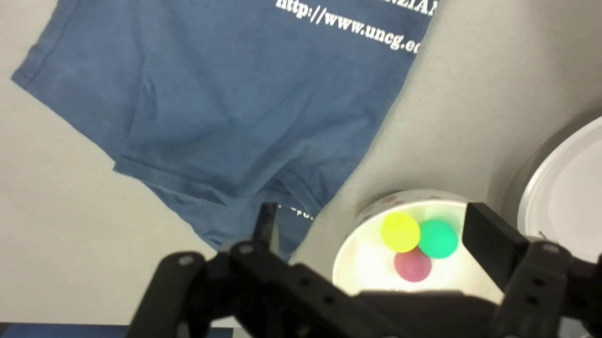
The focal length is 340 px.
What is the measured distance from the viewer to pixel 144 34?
0.307 meters

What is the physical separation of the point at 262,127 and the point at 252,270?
24.1 cm

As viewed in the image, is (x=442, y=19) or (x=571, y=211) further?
(x=571, y=211)

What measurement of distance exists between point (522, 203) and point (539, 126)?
75 mm

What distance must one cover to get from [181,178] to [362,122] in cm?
19.1

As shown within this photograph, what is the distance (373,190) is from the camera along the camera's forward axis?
0.371 m

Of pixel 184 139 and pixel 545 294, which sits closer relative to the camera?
pixel 545 294

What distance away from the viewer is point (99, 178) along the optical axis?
390mm

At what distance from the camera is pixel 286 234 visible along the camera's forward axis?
15.33 inches

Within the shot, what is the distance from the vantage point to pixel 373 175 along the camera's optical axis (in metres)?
0.364

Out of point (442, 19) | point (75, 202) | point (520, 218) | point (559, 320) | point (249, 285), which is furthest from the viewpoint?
point (75, 202)

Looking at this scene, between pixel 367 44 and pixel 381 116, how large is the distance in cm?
6.3

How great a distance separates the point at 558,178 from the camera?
1.099 feet

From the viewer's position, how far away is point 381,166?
1.178 ft

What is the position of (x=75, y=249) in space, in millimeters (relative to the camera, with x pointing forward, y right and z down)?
(439, -290, 101)

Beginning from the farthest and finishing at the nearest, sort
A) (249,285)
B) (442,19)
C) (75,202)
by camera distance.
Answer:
(75,202) → (442,19) → (249,285)

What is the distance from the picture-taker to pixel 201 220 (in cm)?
39.3

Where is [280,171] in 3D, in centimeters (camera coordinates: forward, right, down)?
(34.8, -2.3, 0.1)

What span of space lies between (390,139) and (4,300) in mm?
577

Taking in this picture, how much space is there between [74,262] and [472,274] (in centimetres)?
48.7

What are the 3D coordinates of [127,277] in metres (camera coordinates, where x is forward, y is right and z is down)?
(0.454, -0.231, 0.140)

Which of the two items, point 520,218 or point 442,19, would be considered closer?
point 442,19

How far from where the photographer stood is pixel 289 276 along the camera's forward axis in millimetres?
94
